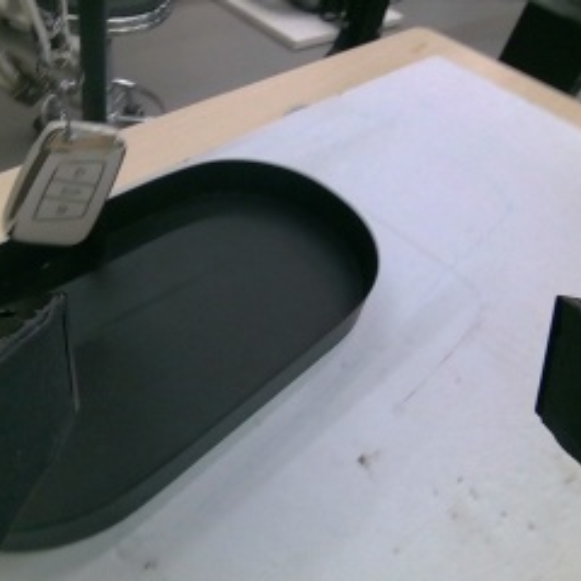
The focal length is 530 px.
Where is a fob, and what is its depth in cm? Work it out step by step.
Location: (78, 151)
Edges: (23, 168), (104, 200)
Size in the image = sqrt((104 - 23)^2 + (200 - 168)^2) = 87 px
Actual size: about 3.8 cm
Distance = focal length * actual size / size in the image = 530 * 3.8 / 87 = 23.1 cm
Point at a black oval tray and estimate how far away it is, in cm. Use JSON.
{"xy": [216, 282], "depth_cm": 33.0}
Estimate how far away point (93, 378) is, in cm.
27.3
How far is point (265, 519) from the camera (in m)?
0.24
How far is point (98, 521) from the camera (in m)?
0.21
